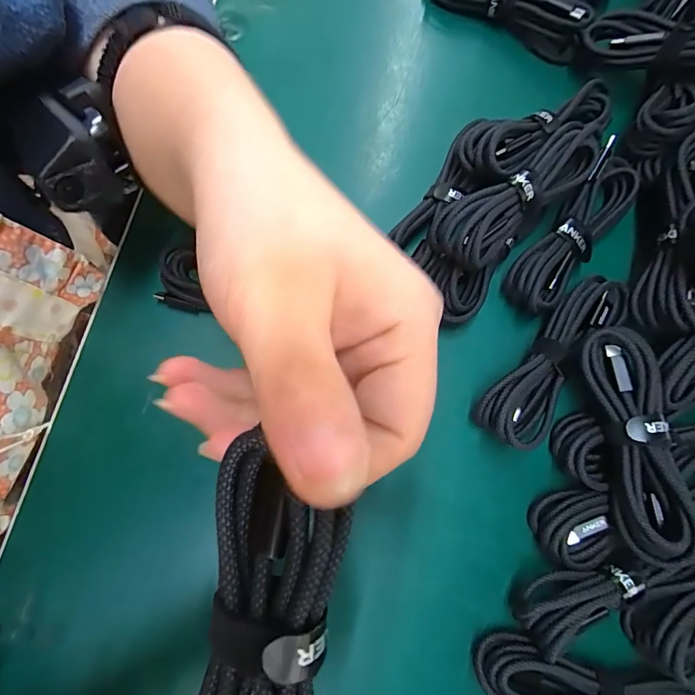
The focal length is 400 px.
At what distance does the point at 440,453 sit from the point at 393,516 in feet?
0.14

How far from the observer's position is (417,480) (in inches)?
8.85

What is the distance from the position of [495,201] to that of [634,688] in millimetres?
247

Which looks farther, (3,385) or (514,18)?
(514,18)

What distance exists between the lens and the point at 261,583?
0.286 feet

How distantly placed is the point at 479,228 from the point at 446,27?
19.3 cm

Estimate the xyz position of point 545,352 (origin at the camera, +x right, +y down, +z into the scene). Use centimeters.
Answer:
(10.6, 0.3, 21.7)

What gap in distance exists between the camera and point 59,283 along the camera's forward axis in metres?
0.20

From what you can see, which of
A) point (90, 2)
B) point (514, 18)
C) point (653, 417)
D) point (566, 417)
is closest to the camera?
point (90, 2)

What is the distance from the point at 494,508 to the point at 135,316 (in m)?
0.23

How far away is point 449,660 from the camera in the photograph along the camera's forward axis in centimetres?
20.1

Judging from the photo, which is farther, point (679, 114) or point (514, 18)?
point (514, 18)

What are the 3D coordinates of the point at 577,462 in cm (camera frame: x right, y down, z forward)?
(11.9, 6.0, 20.7)

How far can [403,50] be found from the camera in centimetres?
28.7

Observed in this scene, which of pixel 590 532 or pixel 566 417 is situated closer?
pixel 590 532

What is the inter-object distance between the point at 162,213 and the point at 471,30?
255 millimetres

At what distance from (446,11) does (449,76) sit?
0.167 feet

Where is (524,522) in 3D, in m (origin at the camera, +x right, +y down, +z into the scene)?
(0.097, 0.097, 0.217)

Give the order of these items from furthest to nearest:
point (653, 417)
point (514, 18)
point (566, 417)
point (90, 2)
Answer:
point (514, 18)
point (566, 417)
point (653, 417)
point (90, 2)

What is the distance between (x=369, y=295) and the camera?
0.10 meters

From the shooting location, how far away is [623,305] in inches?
9.25

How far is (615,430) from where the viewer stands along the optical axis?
20.2 cm

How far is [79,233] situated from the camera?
0.674 feet
